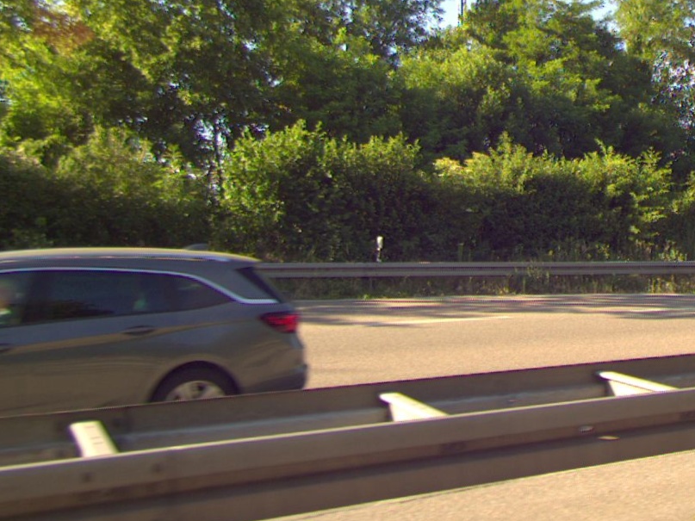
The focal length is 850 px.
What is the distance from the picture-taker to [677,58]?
56.3m

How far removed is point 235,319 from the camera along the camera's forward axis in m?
7.07

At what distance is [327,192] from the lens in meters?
20.5

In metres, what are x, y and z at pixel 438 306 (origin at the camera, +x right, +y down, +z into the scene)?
(0.86, 0.41, 7.92)

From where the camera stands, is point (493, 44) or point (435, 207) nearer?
point (435, 207)

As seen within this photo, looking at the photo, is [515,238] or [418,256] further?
[515,238]

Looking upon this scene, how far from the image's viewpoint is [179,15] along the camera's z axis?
3087 cm

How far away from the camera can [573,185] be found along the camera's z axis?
75.7 ft

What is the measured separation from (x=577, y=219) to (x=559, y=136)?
1560cm

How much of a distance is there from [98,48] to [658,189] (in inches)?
823

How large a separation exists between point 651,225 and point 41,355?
782 inches

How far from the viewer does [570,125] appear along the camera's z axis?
121 feet

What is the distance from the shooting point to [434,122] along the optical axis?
33458mm

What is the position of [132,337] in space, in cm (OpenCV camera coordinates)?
(-157, 54, 678)

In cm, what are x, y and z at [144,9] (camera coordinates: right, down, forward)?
(-723, -884, 3232)

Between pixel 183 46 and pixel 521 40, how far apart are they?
18678 millimetres

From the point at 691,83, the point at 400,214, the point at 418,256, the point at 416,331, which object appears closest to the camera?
the point at 416,331

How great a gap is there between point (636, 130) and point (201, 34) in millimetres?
20402

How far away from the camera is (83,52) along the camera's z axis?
29.9m

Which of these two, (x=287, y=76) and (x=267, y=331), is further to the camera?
(x=287, y=76)

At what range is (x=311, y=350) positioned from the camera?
7.17 meters

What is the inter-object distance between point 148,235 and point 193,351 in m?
14.2

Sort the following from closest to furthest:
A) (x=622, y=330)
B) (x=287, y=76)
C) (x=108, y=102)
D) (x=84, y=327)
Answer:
1. (x=84, y=327)
2. (x=622, y=330)
3. (x=108, y=102)
4. (x=287, y=76)
